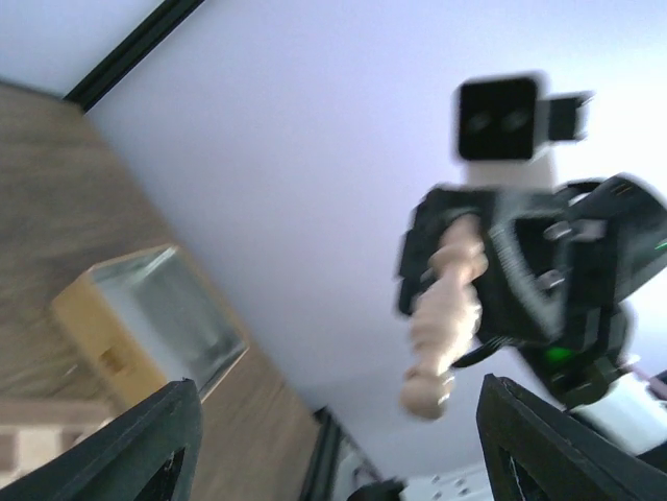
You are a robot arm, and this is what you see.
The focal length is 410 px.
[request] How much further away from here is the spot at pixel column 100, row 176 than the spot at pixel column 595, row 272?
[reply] approx. 44.1cm
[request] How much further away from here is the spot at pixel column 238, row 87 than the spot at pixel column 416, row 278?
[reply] approx. 50.3cm
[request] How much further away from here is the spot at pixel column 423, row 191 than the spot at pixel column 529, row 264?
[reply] approx. 54.4cm
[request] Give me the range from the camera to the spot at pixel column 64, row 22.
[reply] approx. 59.8cm
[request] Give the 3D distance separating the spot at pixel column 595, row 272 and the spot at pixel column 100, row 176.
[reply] approx. 66.9cm
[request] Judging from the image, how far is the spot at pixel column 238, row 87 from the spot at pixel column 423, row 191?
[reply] approx. 37.7cm
